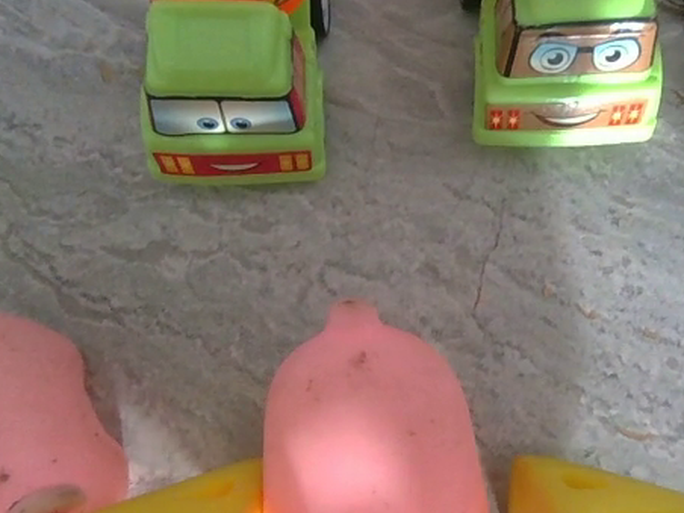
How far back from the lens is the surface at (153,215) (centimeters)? 10.9 cm
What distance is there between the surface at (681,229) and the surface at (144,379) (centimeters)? 9.6 cm
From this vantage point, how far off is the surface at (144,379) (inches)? 4.1 in
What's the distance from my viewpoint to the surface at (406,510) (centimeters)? 7.0 cm
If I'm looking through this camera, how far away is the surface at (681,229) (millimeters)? 98 mm
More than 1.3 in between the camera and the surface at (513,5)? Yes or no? yes
